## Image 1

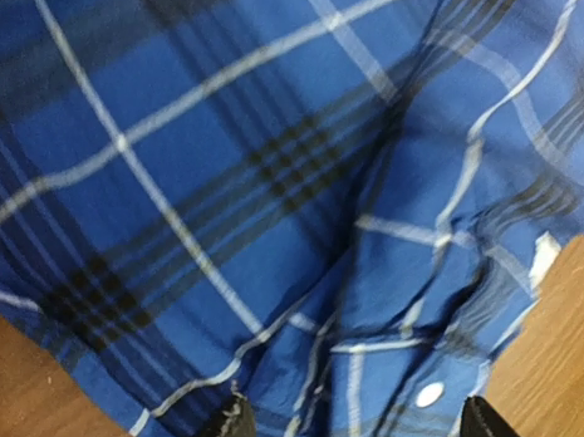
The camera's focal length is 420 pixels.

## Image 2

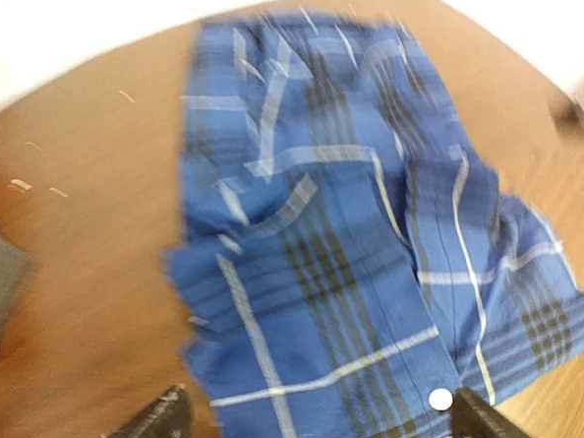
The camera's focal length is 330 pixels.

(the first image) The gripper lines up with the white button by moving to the right.
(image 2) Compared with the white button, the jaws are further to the left in the image.
